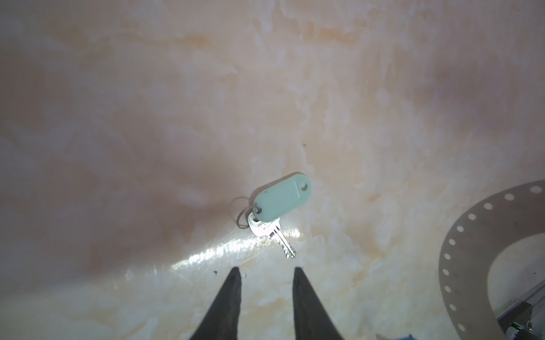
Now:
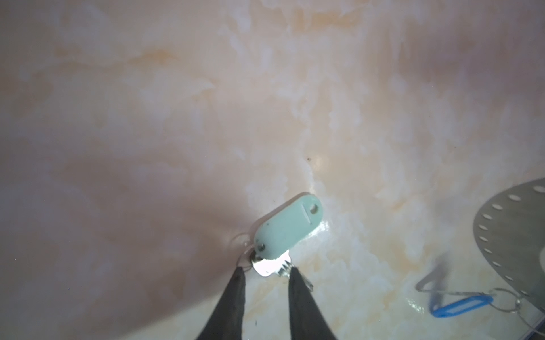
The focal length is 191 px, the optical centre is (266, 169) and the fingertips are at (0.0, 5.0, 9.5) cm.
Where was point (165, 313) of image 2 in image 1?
[173, 251]
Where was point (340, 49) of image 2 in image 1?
[339, 60]
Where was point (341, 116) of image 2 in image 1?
[335, 115]
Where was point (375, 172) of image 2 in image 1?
[357, 167]
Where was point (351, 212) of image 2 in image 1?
[333, 196]
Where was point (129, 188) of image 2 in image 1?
[160, 141]
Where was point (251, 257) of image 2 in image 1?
[248, 218]
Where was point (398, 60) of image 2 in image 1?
[385, 77]
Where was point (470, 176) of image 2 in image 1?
[435, 184]
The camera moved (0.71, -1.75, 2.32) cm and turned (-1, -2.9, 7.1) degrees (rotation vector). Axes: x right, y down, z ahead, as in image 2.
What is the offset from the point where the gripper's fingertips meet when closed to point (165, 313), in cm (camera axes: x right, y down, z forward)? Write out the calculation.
Same point in image 1: (173, 251)
Lens distortion: small
With the camera's turn undone = (173, 251) rotated by (1, 2.9, -7.1) degrees = (196, 255)
Disparity in y = 255 − 313 = -58 px
Pixels from centre = 255 − 169 = 86 px
Depth = (focal length × move down − pixels from centre × move ahead) / disparity = (191 × (-1.75) − 86 × 2.32) / (-58) = (-334.25 − 199.52) / (-58) = -533.77 / (-58) = 9.2 cm
Right of the camera ≈ -4.9 cm
Down from the camera ≈ 6.5 cm
Offset = (right, down, depth) − fingertips = (-4.9, 6.5, 9.2) − (0.0, 5.0, 9.5) = (-4.9, 1.5, -0.3) cm
If I closed now, would that point be between the fingertips? maybe
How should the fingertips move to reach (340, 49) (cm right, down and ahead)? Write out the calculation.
Same point in image 1: (339, 60)
Lens distortion: small
With the camera's turn undone = (339, 60) rotated by (1, 2.9, -7.1) degrees = (336, 44)
Disparity in y = 44 − 49 = -5 px, too small to triangulate
Estimated depth ≈ 12.0 cm
Right of the camera ≈ 4.6 cm
Down from the camera ≈ -7.1 cm
Offset = (right, down, depth) − fingertips = (4.6, -7.1, 12.0) − (0.0, 5.0, 9.5) = (4.6, -12.1, 2.5) cm
If I closed now, would that point be between the fingertips? no
